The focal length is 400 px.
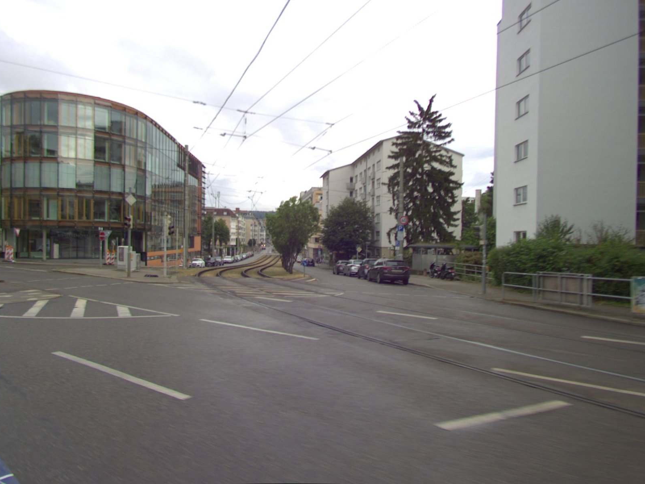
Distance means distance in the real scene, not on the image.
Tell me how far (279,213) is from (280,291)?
22663 mm

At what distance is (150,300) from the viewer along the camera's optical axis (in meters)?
11.1

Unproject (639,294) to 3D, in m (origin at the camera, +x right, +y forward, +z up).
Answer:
(7.96, 10.81, -1.29)

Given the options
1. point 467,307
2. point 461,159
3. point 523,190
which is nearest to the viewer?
point 467,307

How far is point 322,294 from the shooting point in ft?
46.6

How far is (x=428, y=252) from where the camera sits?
3620cm

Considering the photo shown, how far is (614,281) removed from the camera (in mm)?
13572

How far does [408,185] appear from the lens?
132 ft

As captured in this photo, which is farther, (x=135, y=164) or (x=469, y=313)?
(x=135, y=164)

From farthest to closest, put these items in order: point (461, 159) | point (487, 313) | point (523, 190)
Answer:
1. point (461, 159)
2. point (523, 190)
3. point (487, 313)

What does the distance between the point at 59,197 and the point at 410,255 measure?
3771 centimetres

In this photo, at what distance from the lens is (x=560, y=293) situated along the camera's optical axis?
13316mm

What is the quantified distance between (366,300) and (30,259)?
43542 mm

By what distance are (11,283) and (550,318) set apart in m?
18.6

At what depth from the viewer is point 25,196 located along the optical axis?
39.1m

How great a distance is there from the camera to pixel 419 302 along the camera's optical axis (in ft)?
40.9

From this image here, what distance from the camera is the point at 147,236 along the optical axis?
158 ft

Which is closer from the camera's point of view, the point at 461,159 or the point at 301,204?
the point at 301,204

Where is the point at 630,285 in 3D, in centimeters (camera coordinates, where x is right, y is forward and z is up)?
(934, 1303, -130)

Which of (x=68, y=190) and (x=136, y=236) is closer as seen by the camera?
(x=68, y=190)

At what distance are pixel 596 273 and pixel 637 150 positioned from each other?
17.6 m

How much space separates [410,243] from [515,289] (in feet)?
68.4

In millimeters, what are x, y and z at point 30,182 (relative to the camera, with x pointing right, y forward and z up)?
(-29815, 38889, 5882)
